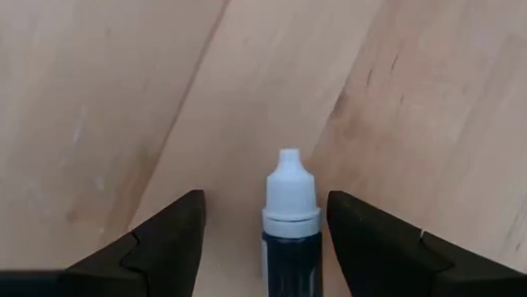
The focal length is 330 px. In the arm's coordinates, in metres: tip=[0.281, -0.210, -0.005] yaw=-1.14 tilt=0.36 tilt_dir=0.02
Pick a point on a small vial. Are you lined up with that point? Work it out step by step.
Small vial: at (291, 212)
Where the gripper would land: (268, 208)
Error right in the picture ≈ 0.004 m
Error up in the picture ≈ 0.001 m
Picture right, in the arm's axes = (cos(yaw), sin(yaw)) = (cos(-1.14), sin(-1.14)) = (0.418, -0.909)
Picture up, in the arm's axes = (-sin(yaw), cos(yaw)) = (0.909, 0.418)
Move = error right × picture right + error up × picture up = 0.004 × (0.418, -0.909) + 0.001 × (0.909, 0.418) = (0.003, -0.003) m
Goal = tip + move = (0.281, -0.210) + (0.003, -0.003) = (0.284, -0.213) m
Length of the move = √(0.003² + (-0.003)²) = 0.004 m
Lined up (within 0.02 m)? 0.004 < 0.02, so yes
